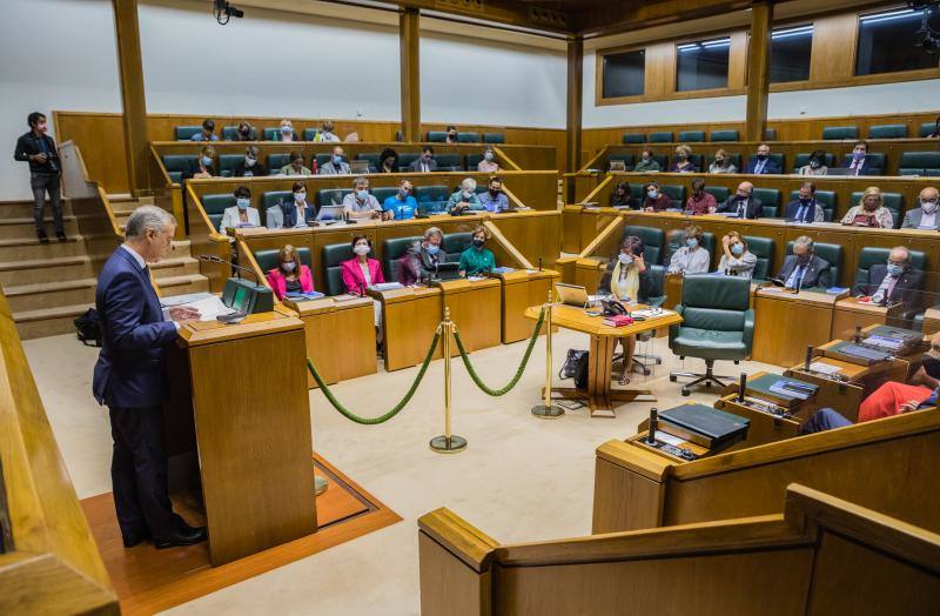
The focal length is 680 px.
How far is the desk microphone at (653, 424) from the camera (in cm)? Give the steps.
Edge pixels: (653, 407), (652, 445)
Actual size across the line of sight ≈ 14.2 cm
Size in pixels = √((653 − 652)² + (445 − 407)²) = 38 px
Distance = focal length × actual size ÷ size in pixels = 680 × 14.2 ÷ 38 = 254.1 cm
